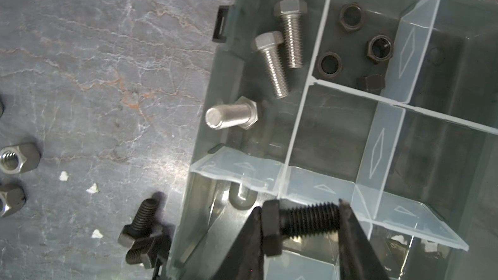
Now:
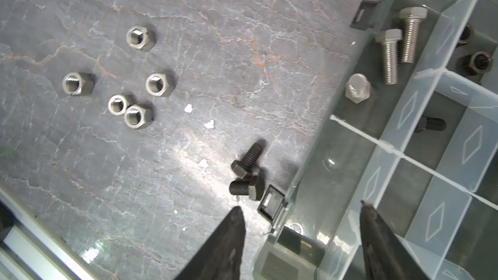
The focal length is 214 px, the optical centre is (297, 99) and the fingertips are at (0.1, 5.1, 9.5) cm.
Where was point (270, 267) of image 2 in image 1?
out of view
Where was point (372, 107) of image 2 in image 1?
[274, 125]
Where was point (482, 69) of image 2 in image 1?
[383, 56]
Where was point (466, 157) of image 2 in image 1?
[372, 170]
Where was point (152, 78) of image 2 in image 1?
[2, 156]
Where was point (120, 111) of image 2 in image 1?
out of view
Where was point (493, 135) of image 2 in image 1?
[389, 143]
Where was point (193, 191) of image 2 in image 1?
[93, 267]
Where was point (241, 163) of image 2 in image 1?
[129, 229]
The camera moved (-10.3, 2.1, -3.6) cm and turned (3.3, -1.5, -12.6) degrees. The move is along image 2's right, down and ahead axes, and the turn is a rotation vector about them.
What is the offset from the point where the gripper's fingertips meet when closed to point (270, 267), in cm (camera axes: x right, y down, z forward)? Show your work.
In image 1: out of view, so can't triangulate
Depth by eye ≈ 20.1 cm
Right of the camera ≈ -2.5 cm
Down from the camera ≈ 14.8 cm
Offset = (right, down, depth) - fingertips = (-2.5, 14.8, 20.1) - (0.1, 5.1, 9.5) = (-2.6, 9.7, 10.6) cm
Between the fingers? no
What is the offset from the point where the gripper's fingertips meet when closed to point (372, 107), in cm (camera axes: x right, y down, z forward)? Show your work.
In image 1: (274, 125)
Lens distortion: small
Without the rotation = (274, 125) rotated by (-3.3, 1.5, 12.6) degrees = (273, 132)
Parallax in x = 273 - 372 = -99 px
Pixels from centre = 273 - 297 = -24 px
Depth = (focal length × move right - pixels from centre × move ahead) / parallax = (214 × (-10.3) - (-24) × (-3.6)) / (-99) = (-2204.2 - 86.4) / (-99) = -2290.6 / (-99) = 23.1 cm
Right of the camera = (x - centre x) × depth / focal length = (372 - 297) × 23.1 / 214 = 8.1 cm
Down from the camera = (y - centre y) × depth / focal length = (107 - 99) × 23.1 / 214 = 0.9 cm
Offset = (right, down, depth) - fingertips = (8.1, 0.9, 23.1) - (0.1, 5.1, 9.5) = (8.0, -4.2, 13.6) cm
Between the fingers? no
